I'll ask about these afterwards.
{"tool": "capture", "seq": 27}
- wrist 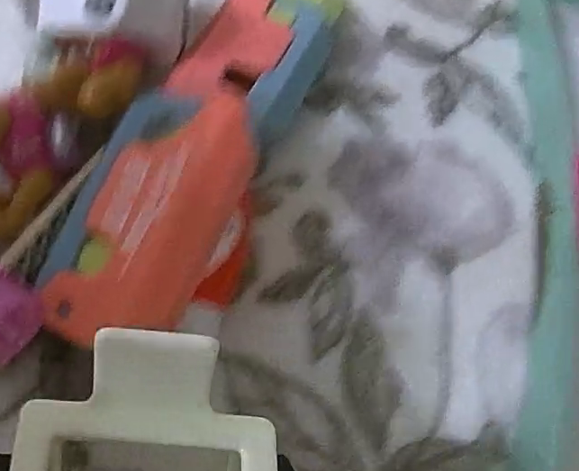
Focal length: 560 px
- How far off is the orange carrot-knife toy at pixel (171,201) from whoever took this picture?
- 130mm
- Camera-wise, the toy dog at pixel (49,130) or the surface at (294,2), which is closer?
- the toy dog at pixel (49,130)
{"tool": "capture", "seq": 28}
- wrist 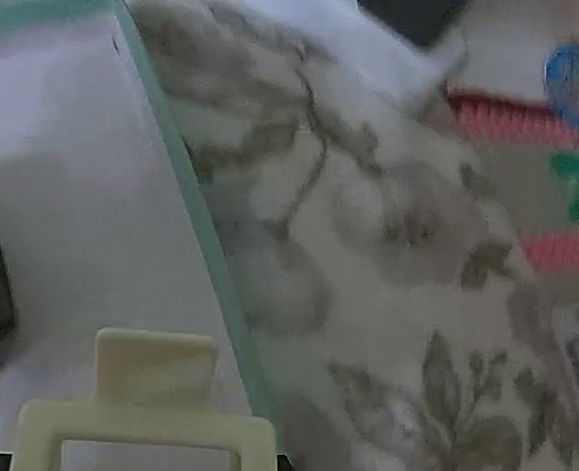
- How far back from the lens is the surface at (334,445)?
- 177mm
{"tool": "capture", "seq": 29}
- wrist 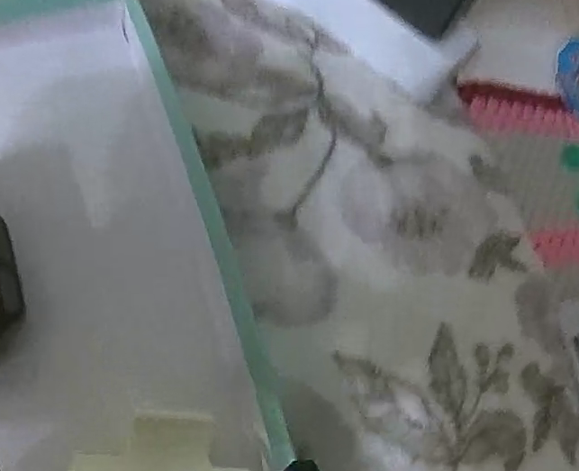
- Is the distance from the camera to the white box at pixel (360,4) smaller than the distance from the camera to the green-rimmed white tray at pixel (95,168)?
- no
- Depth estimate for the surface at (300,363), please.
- 187mm
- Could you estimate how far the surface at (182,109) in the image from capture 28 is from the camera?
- 229mm
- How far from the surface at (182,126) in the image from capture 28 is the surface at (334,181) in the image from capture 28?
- 66mm
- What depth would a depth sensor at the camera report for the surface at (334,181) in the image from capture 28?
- 231mm
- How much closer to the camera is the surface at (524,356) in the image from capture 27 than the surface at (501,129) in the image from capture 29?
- 118mm
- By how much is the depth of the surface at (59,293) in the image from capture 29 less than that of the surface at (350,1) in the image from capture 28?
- 83mm
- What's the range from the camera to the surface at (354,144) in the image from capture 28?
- 245mm
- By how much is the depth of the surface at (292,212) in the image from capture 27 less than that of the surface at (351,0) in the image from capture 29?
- 74mm
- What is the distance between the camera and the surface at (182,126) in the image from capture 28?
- 224mm
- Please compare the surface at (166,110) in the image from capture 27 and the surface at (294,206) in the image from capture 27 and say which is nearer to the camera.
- the surface at (166,110) in the image from capture 27
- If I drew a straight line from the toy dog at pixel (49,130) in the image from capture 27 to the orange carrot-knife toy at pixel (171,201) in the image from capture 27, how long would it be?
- 54mm
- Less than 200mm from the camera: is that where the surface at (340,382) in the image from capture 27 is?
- yes
